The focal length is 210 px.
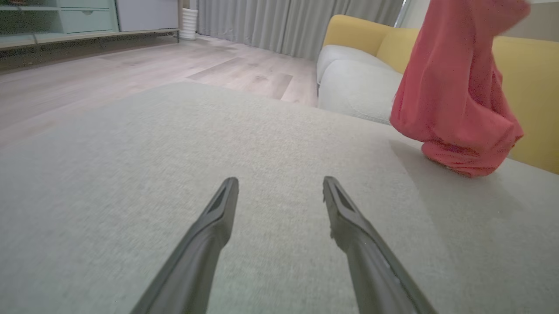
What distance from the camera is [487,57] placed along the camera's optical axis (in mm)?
229

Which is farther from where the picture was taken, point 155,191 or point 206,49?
point 206,49

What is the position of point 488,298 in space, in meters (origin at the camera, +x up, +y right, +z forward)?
(-0.107, 0.169, 0.162)

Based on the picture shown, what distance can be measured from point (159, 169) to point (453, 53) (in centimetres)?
33.6

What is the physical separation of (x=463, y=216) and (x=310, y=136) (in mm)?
200

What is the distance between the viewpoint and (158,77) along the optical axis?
57.74 inches

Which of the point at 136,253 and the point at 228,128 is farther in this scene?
the point at 228,128

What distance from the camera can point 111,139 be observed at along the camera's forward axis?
0.780 ft

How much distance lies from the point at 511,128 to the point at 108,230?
16.77 inches

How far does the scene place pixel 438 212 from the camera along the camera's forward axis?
224 mm

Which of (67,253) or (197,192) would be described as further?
(197,192)

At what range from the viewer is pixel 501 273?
0.590 ft

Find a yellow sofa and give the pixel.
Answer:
(533, 87)

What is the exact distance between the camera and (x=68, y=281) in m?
0.128

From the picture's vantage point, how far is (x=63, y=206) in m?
0.163

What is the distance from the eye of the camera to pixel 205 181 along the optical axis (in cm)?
20.6

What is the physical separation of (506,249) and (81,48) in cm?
263.1

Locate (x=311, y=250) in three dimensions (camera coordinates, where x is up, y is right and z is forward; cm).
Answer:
(-6.7, 2.6, 17.1)
